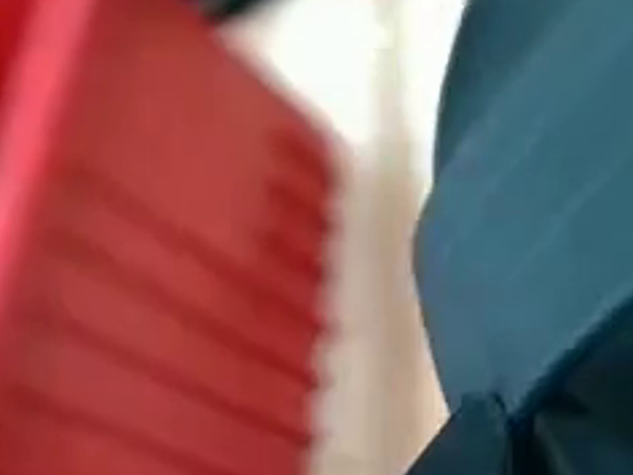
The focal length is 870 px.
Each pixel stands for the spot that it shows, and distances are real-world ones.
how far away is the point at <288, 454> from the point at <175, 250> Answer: The distance is about 4.3 inches.
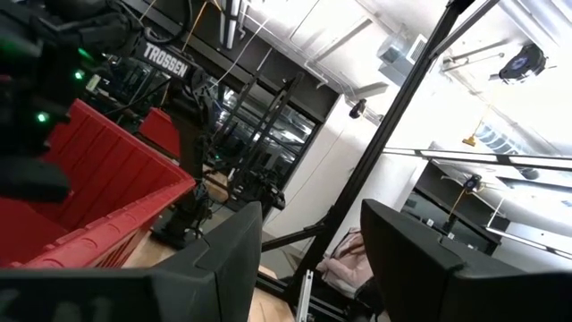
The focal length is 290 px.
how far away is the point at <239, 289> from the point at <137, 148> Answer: The distance is about 20.4 inches.
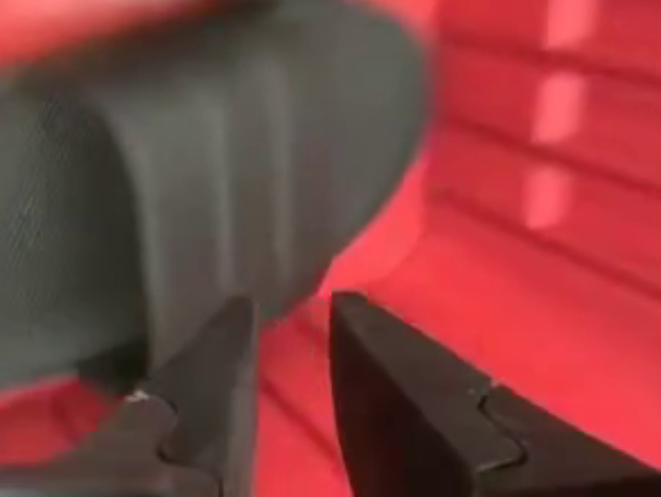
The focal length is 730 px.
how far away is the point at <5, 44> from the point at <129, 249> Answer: The distance is about 2.8 inches.
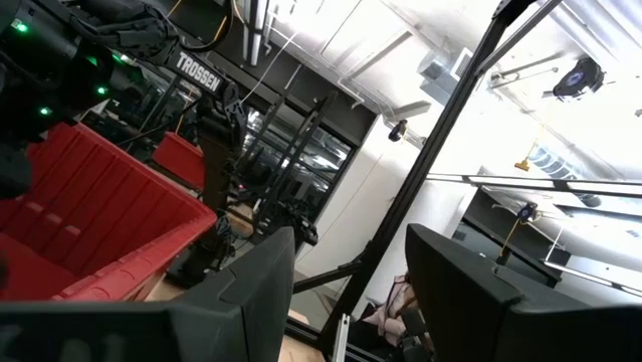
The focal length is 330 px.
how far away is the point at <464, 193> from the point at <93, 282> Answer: The distance is about 197.7 inches.
